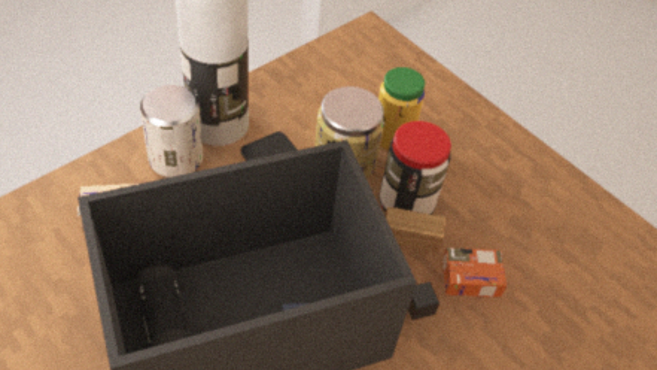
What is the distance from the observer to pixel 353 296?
723mm

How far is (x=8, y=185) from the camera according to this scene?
2.15 m

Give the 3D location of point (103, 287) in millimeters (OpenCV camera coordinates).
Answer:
(-214, 97, 709)

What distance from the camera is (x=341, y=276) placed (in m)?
0.93

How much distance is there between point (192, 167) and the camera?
1011 millimetres

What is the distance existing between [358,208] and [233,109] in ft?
0.89

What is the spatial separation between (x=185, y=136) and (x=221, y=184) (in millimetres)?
160

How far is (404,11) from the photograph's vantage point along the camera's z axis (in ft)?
9.15

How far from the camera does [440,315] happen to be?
0.91 m

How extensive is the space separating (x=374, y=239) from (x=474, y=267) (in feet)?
0.60

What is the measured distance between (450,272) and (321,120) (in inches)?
10.19

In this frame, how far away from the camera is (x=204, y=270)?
923 mm

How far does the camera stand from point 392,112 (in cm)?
101.2

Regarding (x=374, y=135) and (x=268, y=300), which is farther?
(x=374, y=135)

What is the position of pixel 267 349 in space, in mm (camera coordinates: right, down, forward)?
(-61, 164, 739)
